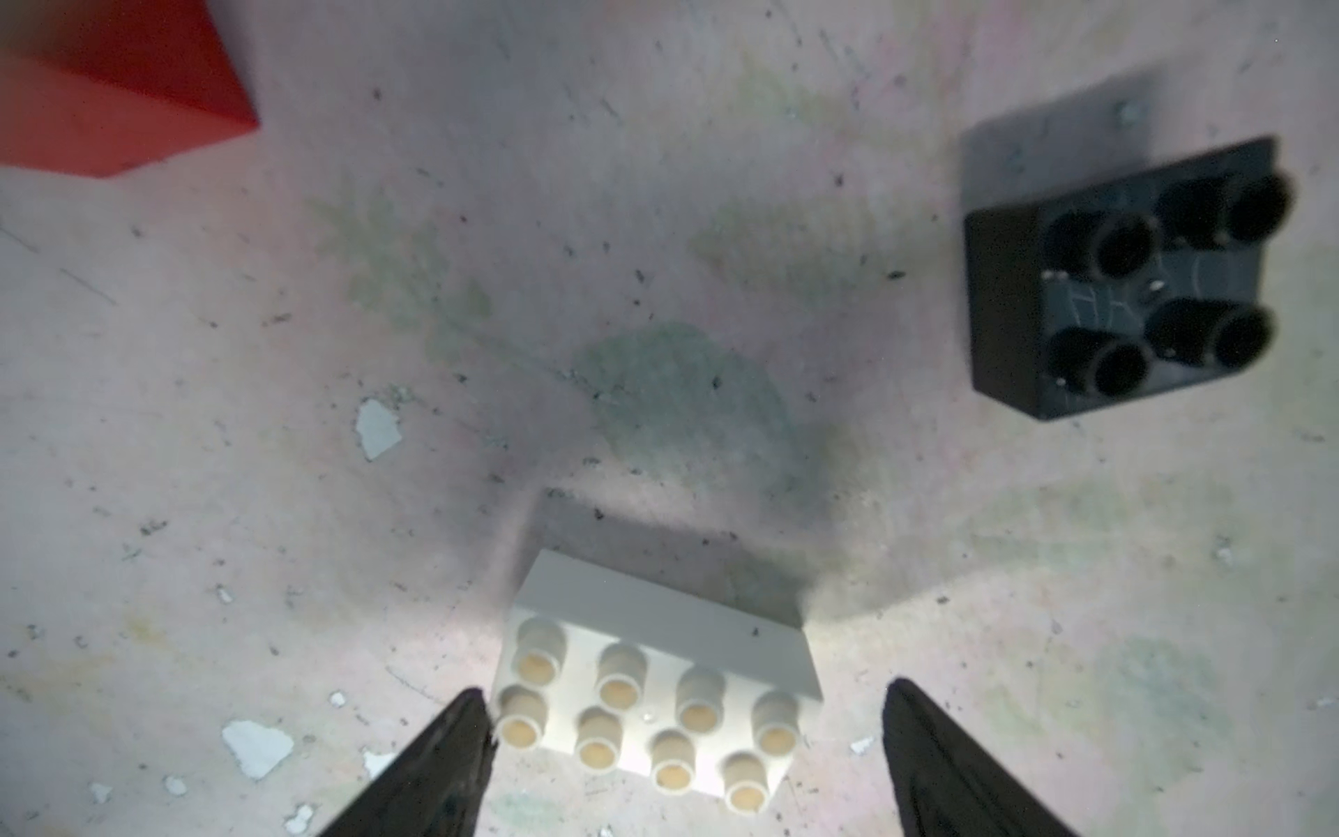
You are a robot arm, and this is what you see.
the black square brick @ (1117,284) vs the white oblong lego brick @ (655,690) farther: the white oblong lego brick
the white oblong lego brick @ (655,690) overall length: 5.9 cm
measured distance the black square brick @ (1117,284) to the white oblong lego brick @ (655,690): 9.8 cm
